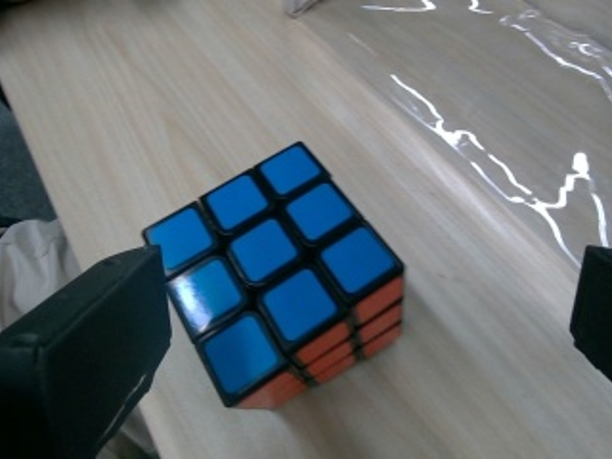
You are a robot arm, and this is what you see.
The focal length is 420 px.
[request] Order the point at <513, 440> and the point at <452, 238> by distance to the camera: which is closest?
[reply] point at <513, 440>
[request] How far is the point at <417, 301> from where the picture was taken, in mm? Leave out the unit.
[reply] 160
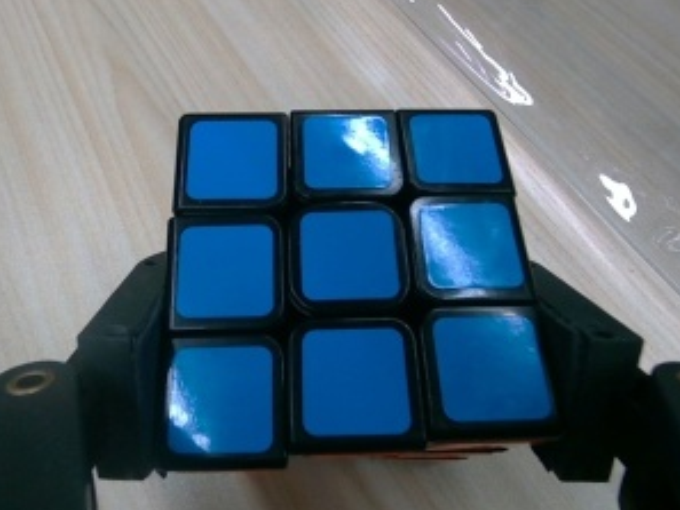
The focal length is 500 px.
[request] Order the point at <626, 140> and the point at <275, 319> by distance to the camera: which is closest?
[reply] point at <275, 319>
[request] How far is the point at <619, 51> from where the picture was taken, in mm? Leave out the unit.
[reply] 174
